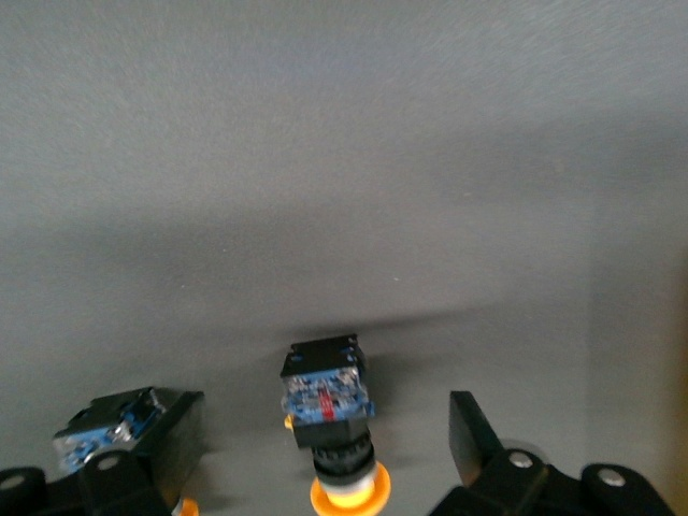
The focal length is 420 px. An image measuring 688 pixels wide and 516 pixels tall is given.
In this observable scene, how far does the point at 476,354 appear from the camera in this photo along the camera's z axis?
0.204 m

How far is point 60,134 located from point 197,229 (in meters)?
0.068

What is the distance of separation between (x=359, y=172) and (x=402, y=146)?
2.1 cm

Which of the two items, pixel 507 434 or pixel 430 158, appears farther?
pixel 507 434

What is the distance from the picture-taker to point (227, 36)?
0.161 meters

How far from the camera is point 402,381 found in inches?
8.25

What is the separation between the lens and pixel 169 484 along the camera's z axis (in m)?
0.122

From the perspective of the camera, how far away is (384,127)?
171 mm

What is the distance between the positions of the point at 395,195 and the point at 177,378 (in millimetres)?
142

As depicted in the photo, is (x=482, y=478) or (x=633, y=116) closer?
(x=482, y=478)

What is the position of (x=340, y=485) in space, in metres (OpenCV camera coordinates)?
(-0.003, 0.104, 0.191)

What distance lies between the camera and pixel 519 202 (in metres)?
0.180

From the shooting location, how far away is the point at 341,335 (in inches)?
7.94

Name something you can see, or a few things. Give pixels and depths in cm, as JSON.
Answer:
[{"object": "yellow-capped button", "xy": [328, 402], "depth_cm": 17.9}]

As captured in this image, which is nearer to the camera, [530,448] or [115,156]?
[115,156]

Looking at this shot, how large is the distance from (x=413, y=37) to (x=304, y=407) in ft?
0.520

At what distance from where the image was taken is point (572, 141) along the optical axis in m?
0.172

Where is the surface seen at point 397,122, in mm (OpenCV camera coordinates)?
(21, -57, 171)
